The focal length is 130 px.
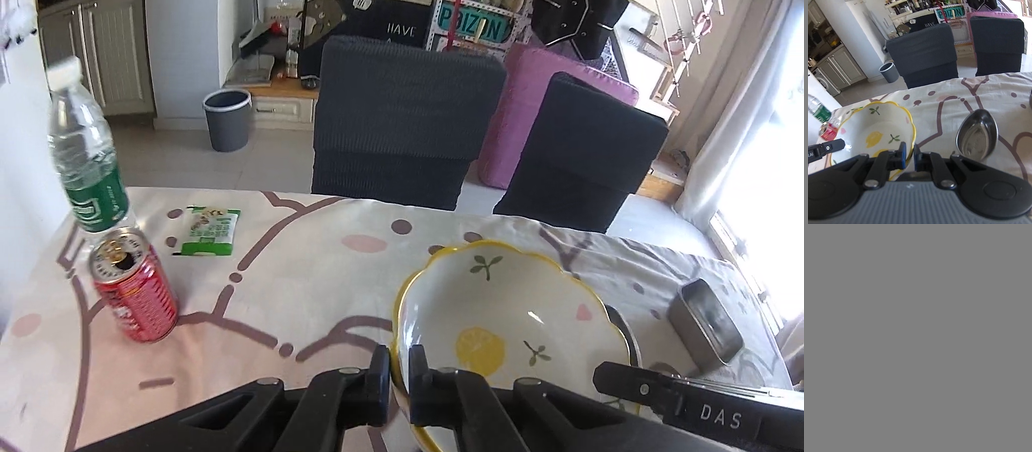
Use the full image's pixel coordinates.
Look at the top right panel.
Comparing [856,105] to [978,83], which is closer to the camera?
[978,83]

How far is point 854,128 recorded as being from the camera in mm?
185

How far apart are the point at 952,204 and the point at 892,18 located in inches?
79.81

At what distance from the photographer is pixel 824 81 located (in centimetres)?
218.2

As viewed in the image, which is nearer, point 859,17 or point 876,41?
point 859,17

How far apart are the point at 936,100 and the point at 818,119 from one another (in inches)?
16.90

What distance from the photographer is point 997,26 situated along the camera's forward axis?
523 millimetres

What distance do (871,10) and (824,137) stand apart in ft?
7.497

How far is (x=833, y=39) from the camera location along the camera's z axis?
1661mm

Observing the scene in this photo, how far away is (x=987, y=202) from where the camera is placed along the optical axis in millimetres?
40

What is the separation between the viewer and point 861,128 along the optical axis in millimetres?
190

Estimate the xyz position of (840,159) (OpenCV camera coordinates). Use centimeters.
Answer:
(-11.6, 6.9, 15.5)

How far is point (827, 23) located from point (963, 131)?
8.415ft

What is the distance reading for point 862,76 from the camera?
2232mm

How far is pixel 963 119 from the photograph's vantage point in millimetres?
308

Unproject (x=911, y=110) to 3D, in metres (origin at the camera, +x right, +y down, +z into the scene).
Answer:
(-0.025, -0.003, 0.381)

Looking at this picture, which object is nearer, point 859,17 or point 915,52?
point 915,52
